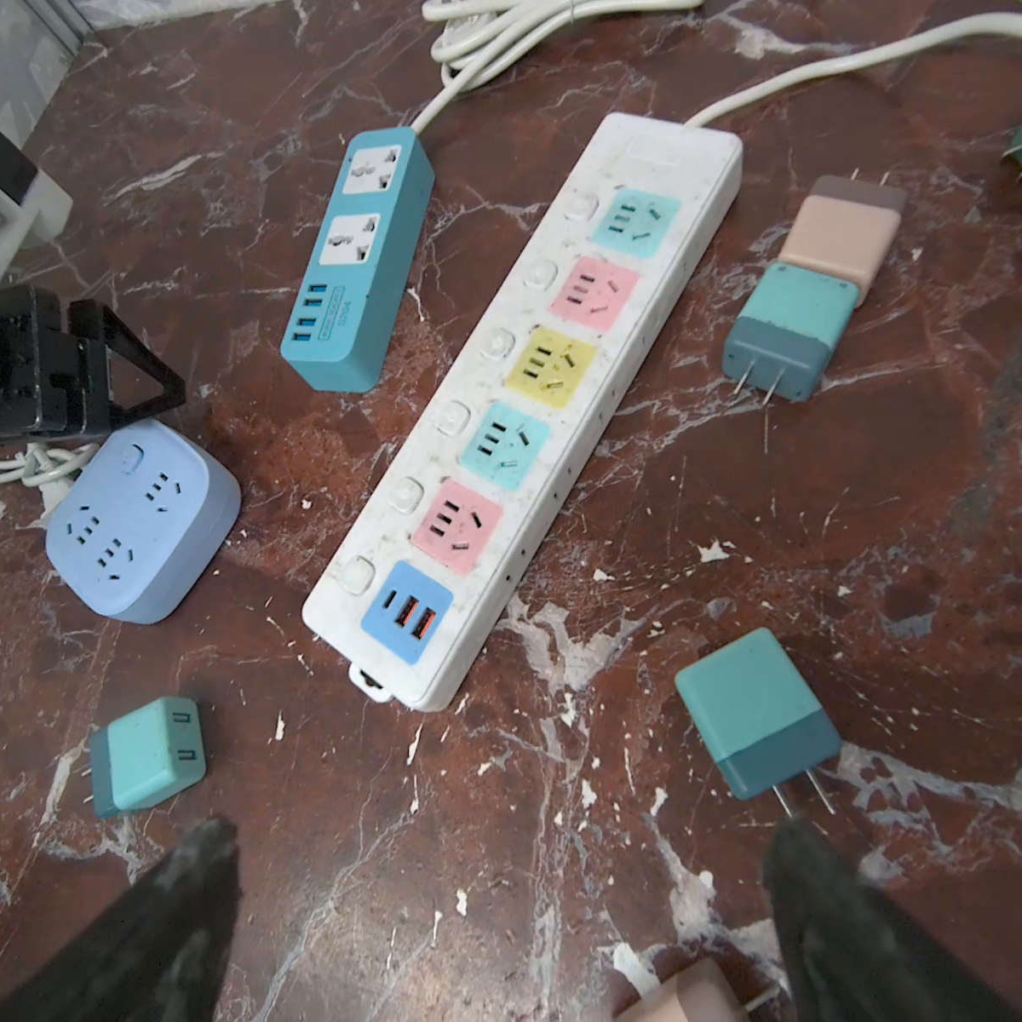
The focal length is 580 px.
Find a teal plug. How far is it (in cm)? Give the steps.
Pixel: (151, 752)
Opposite edges: (125, 716), (165, 798)
Apparent size = √((165 - 125)² + (798 - 716)²) = 91 px
Actual size ≈ 4.4 cm
Depth = focal length × actual size / apparent size = 580 × 4.4 / 91 = 28.0 cm
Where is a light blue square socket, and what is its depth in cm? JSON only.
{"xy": [142, 522], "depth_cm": 32.3}
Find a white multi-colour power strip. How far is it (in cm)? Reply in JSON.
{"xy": [521, 399], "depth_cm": 27.5}
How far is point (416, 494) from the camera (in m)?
0.28
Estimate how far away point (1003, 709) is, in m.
0.21
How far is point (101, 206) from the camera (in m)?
0.50
